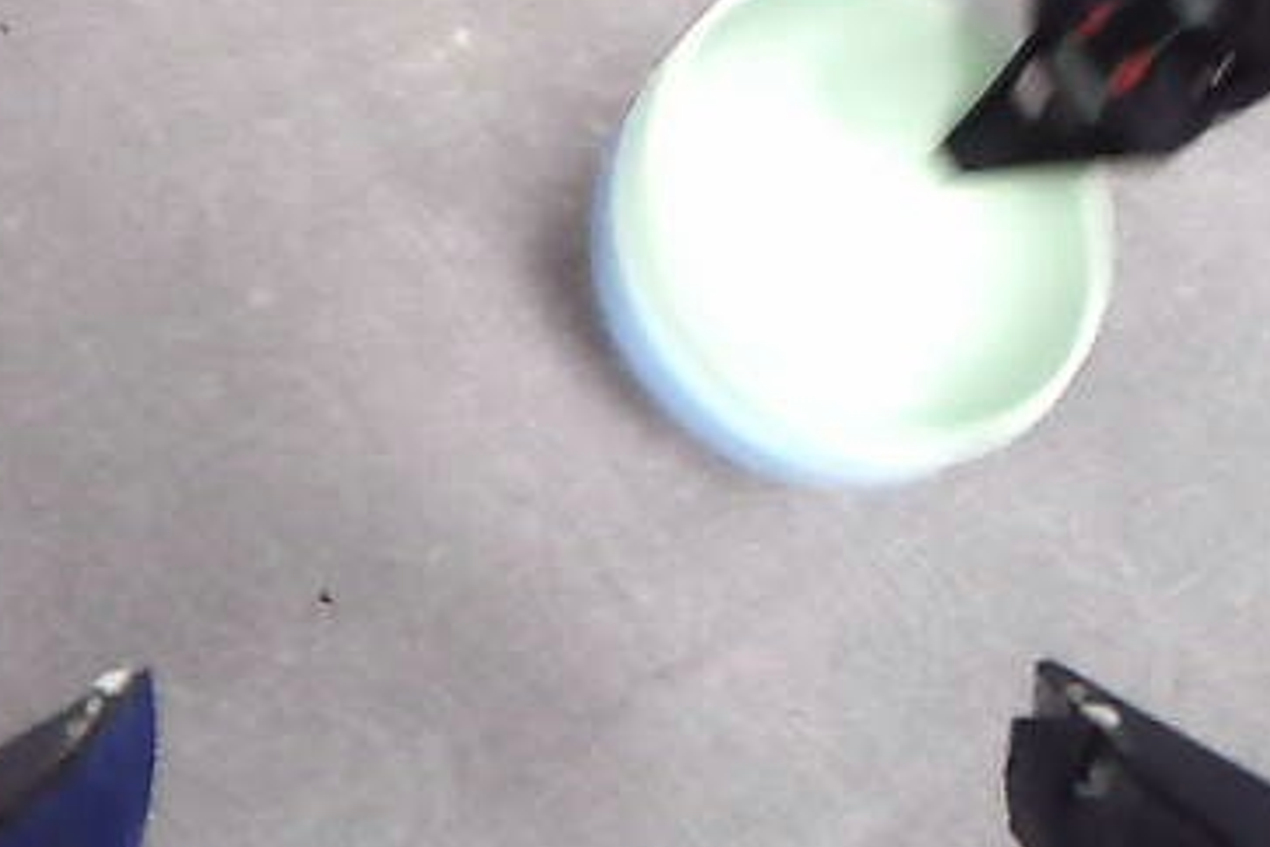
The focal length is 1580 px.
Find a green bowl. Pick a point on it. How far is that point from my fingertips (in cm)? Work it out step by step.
Where the fingertips would meet: pixel (587, 722), depth ≈ 13.3 cm
Green bowl: pixel (848, 309), depth ≈ 47.4 cm
Forward = object depth - fingertip depth = 47.4 - 13.3 = 34.1 cm
Right of the fingertips ≈ 7.8 cm
Down from the fingertips ≈ -5.4 cm
Distance = √(forward² + right² + down²) = √(34.1² + 7.8² + (-5.4)²) = 35.4 cm
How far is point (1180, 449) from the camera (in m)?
0.528
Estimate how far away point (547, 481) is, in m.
0.496
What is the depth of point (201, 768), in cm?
44.1
